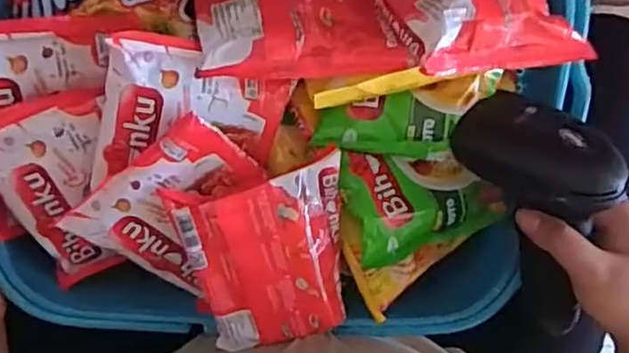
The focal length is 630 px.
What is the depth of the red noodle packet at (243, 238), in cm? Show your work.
Opposite edges: (161, 198), (339, 153)
True size ≈ 11.7 cm
Size in pixels = √((339 - 161)² + (198 - 153)²) = 184 px
Depth = focal length · true size / size in pixels = 630 · 11.7 / 184 = 40.1 cm
